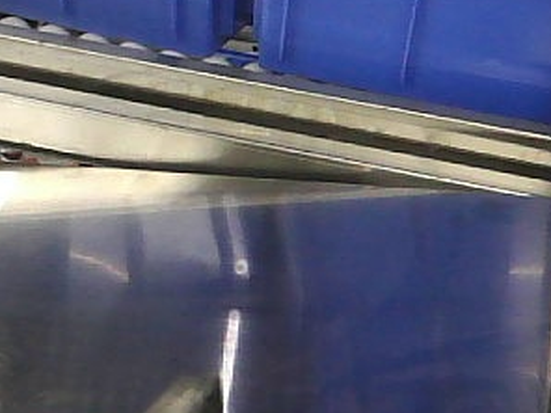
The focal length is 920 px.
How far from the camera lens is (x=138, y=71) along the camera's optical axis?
0.742 metres

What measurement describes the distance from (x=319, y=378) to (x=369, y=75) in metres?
0.338

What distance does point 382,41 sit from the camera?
0.732 metres

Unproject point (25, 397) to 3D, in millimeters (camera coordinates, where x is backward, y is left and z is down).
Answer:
(-486, 125, 97)

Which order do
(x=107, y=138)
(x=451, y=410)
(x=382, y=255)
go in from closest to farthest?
(x=451, y=410)
(x=382, y=255)
(x=107, y=138)

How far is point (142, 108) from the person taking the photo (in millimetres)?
733

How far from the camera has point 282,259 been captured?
59.0 cm

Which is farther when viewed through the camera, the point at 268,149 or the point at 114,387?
the point at 268,149

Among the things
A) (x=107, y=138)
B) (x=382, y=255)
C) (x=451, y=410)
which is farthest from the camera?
(x=107, y=138)

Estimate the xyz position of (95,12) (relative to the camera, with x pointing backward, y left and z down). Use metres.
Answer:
(-0.822, 0.153, -0.168)

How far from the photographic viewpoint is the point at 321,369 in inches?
19.22

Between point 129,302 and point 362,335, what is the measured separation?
0.466ft

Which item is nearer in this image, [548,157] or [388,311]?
[388,311]

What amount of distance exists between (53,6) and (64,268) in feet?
1.061

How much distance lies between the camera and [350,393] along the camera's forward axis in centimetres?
46.8

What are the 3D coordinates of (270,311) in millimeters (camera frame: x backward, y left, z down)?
(-539, 3, 61)

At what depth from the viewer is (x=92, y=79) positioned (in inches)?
29.91

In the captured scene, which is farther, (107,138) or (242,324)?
(107,138)

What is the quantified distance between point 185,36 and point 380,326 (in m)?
0.382

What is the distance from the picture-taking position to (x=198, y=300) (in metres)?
0.555

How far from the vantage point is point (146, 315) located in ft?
1.787

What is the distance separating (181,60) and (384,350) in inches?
14.05

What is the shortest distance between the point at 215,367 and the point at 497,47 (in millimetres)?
363
